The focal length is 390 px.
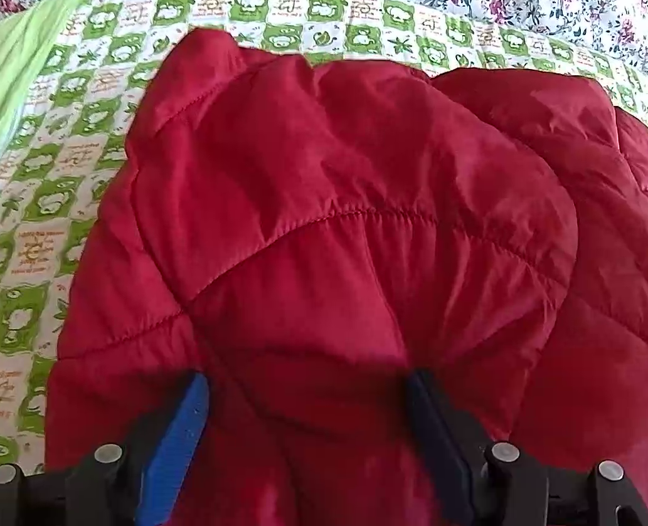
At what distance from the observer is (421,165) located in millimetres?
139

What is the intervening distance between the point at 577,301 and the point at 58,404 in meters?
0.169

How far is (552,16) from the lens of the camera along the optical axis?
37.8 cm

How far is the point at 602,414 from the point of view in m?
0.093

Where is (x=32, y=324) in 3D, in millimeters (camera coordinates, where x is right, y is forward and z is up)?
(-166, 173, -34)

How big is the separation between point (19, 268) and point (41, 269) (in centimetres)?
2.0

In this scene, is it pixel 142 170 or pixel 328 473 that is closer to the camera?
pixel 328 473

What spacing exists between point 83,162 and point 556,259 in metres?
0.304

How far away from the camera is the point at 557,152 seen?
0.165 meters

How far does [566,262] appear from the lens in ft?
0.401

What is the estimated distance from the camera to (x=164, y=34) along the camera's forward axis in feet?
1.041

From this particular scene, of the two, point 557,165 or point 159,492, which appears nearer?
point 159,492

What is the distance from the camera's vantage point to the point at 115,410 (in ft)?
0.293

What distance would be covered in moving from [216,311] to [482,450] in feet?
0.262

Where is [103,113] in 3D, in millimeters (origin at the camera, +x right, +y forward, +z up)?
(-187, 275, 130)

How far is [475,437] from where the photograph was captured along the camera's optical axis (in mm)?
77

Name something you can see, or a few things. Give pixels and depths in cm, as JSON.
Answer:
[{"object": "red quilted padded jacket", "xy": [357, 241], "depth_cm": 12.1}, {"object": "green-and-white checked bedspread", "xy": [10, 318], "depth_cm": 17.2}]

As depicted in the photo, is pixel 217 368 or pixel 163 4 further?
pixel 163 4
